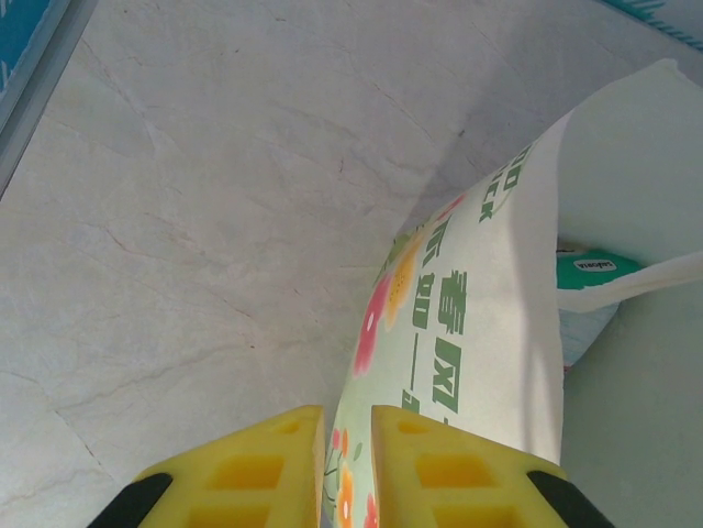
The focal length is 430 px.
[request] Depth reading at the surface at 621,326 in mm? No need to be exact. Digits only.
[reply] 241
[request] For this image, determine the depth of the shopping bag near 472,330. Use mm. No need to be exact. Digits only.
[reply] 119
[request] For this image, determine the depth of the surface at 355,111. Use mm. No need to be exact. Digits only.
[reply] 364
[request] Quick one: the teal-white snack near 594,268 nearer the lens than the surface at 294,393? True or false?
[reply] True.
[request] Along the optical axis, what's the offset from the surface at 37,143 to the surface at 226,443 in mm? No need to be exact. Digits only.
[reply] -244
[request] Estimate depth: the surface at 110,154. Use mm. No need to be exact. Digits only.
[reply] 324
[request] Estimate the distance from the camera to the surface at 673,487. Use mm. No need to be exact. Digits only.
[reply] 195
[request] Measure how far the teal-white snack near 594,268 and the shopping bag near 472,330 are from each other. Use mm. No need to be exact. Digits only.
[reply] 143
